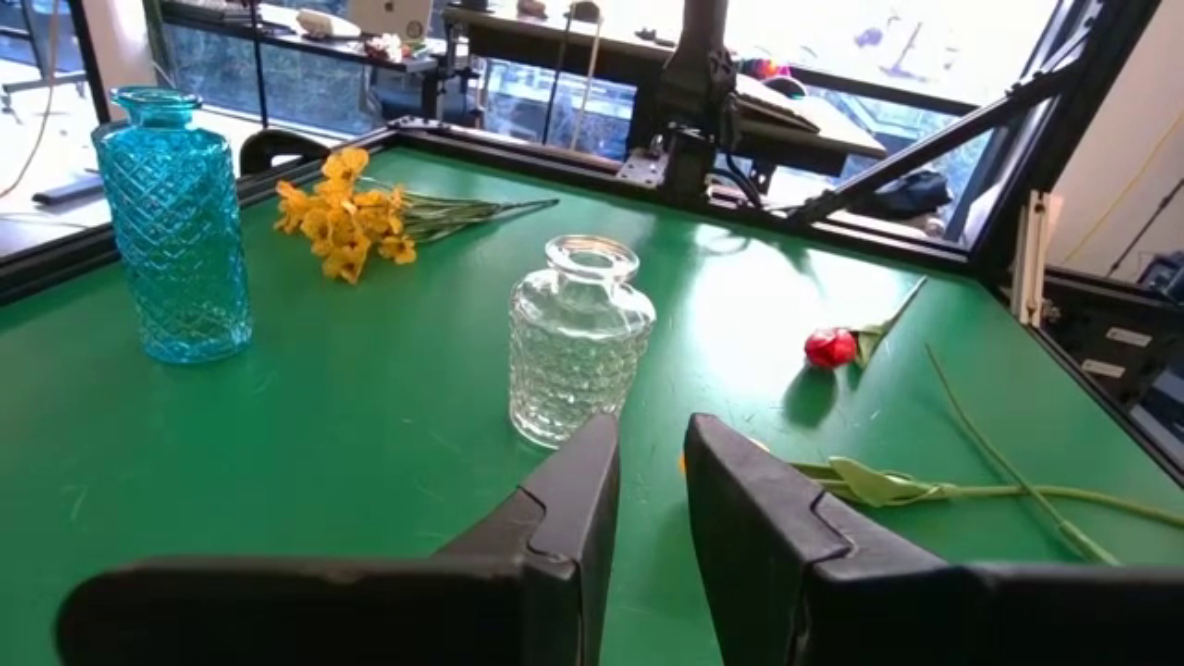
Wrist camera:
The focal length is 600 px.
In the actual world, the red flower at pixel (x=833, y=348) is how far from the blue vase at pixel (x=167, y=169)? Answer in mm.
around 416 mm
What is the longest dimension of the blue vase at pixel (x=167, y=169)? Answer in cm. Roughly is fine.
around 14 cm
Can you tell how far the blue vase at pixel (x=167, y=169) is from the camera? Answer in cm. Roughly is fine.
around 28 cm
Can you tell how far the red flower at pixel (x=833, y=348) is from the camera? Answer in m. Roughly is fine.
around 0.44 m
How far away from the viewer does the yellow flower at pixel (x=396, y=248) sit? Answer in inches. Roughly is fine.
around 19 in
